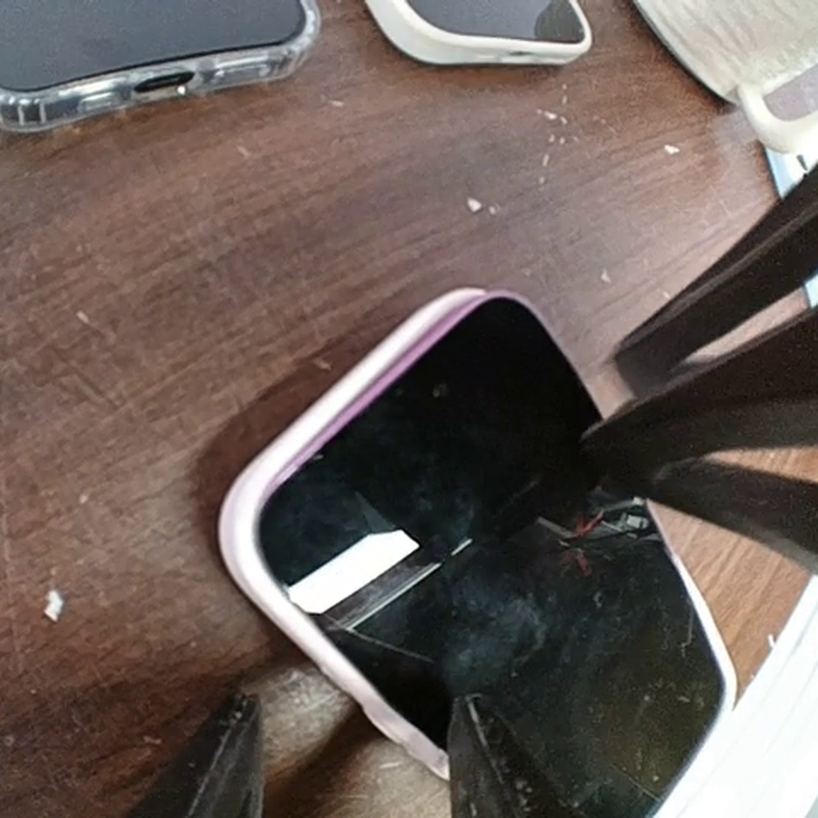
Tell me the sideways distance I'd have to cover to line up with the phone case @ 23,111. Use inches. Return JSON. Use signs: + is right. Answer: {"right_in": -2.4}
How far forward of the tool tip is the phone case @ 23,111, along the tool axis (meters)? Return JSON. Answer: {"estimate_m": 0.036}
